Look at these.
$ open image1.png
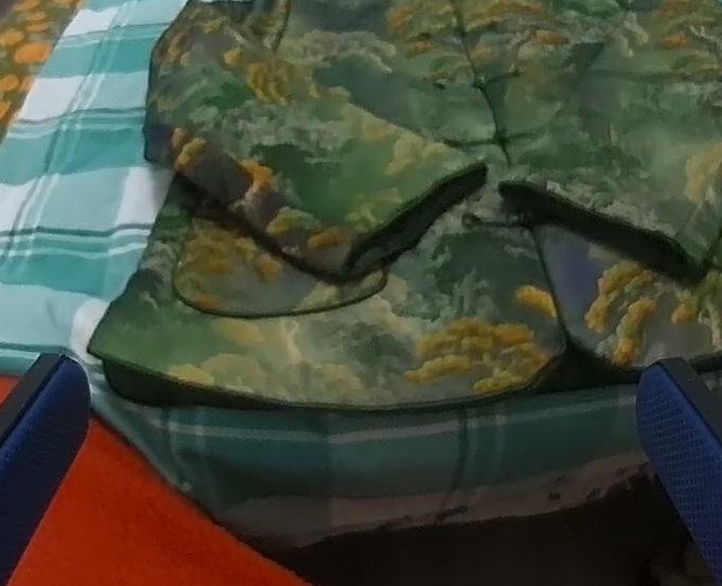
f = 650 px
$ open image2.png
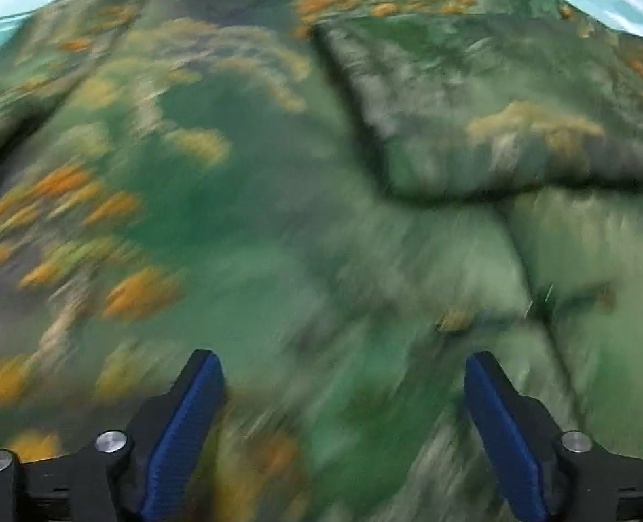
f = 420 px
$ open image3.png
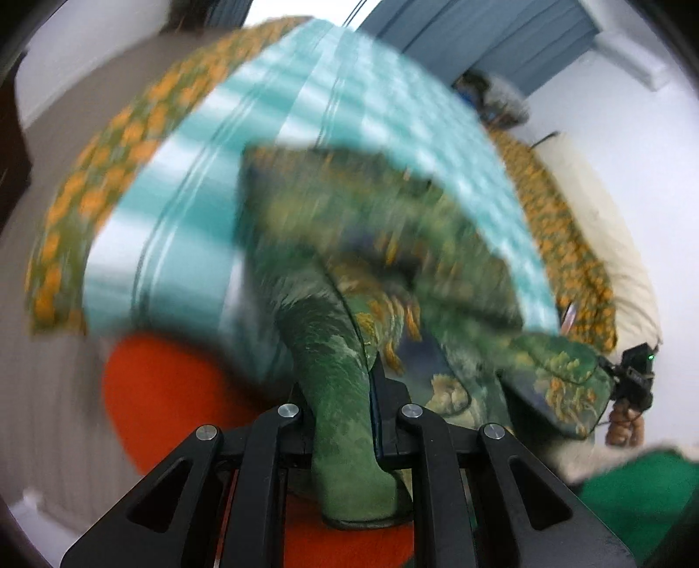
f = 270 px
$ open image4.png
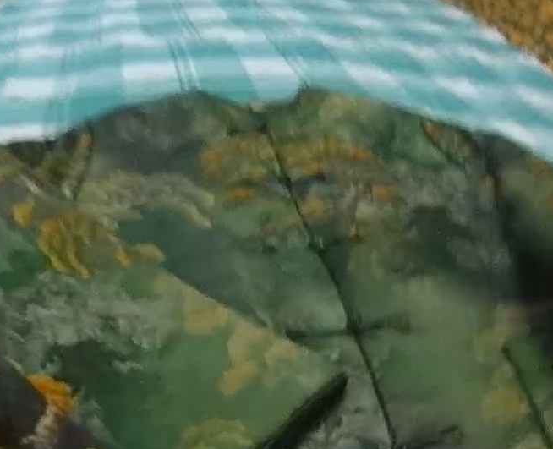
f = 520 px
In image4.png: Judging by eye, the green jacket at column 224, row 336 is 29.3 centimetres from the camera.
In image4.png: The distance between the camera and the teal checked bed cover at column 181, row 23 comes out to 97.1 centimetres.
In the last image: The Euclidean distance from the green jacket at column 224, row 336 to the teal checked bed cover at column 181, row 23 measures 83.6 centimetres.
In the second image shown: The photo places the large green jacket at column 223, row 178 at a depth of 18.0 centimetres.
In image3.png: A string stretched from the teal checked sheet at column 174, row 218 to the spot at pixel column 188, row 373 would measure 18.2 centimetres.
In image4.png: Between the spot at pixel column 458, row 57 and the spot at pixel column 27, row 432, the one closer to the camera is the spot at pixel column 27, row 432.
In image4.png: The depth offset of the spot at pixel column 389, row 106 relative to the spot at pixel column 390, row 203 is 16.5 centimetres.
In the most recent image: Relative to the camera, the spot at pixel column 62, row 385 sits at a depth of 23.5 centimetres.
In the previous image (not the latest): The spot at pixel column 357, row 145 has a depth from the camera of 51.2 centimetres.
